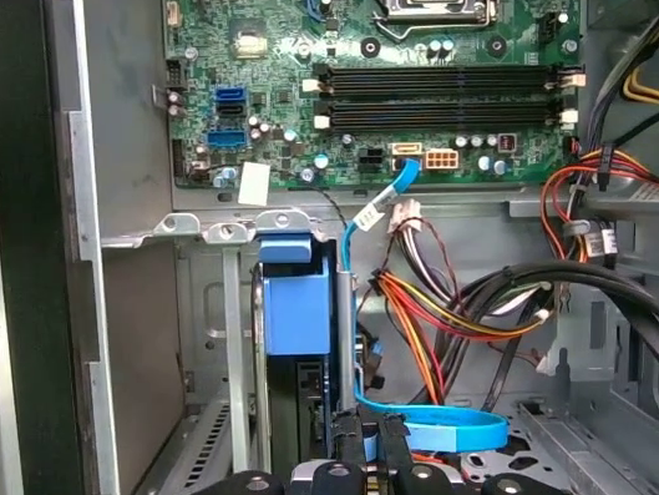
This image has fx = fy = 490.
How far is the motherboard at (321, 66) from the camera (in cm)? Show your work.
Physical span ≈ 24.1 cm
Edge pixels: (167, 66), (578, 66)
Span in pixels = 578 − 167 = 411 px
Distance = focal length × physical span / span in pixels = 490 × 24.1 / 411 = 28.7 cm
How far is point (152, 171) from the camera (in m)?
0.274
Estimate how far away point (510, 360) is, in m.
0.311
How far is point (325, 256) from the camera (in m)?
0.170
